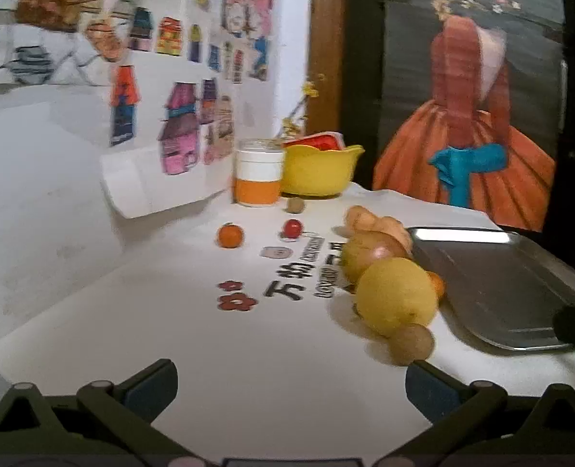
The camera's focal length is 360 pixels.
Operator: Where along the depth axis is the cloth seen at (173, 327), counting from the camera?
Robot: 233 millimetres
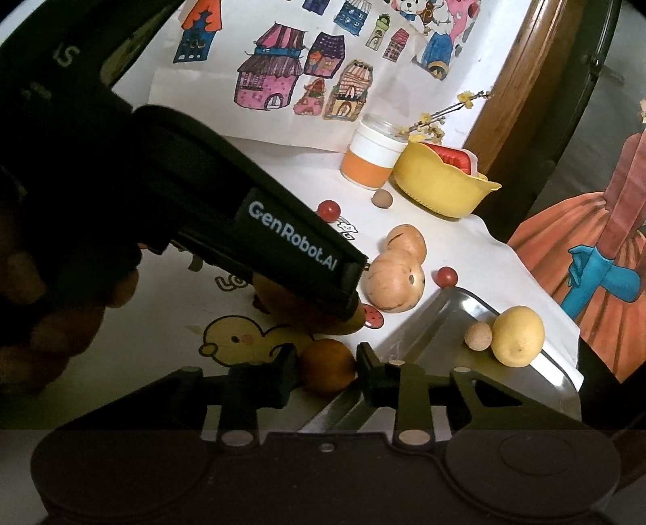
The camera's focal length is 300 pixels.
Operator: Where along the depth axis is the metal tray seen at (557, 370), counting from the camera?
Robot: 245 millimetres
